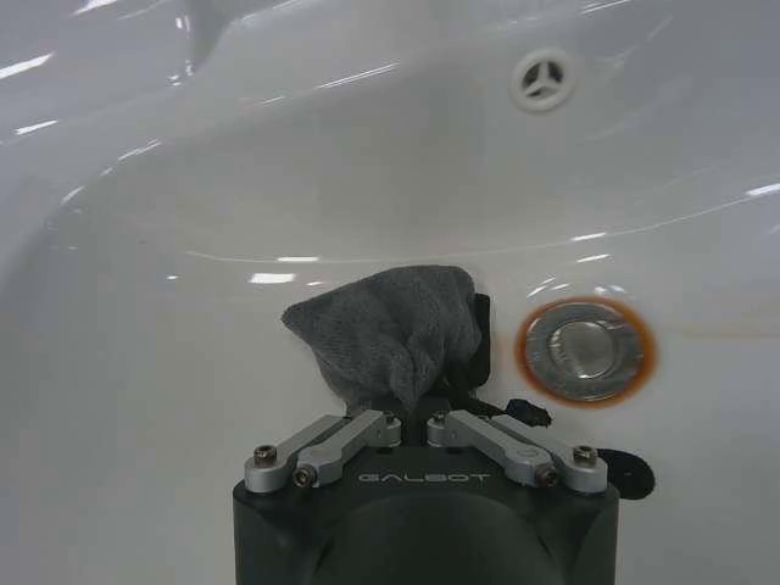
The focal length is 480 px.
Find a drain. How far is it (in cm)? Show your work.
Position in the image: (542, 78)
Edges: (509, 88), (573, 72)
Apparent size = sqrt((573 - 509)**2 + (88 - 72)**2) = 66 px
True size ~ 2.8 cm
Depth = focal length * true size / apparent size = 480 * 2.8 / 66 = 20.4 cm
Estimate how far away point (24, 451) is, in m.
0.243
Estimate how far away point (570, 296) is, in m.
0.257
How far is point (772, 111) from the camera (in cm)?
20.6
